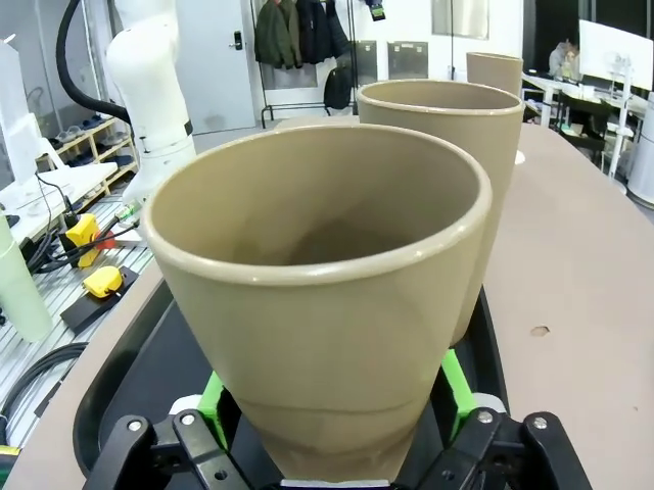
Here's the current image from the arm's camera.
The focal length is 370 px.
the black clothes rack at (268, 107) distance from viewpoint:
3934 mm
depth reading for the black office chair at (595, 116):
2226 mm
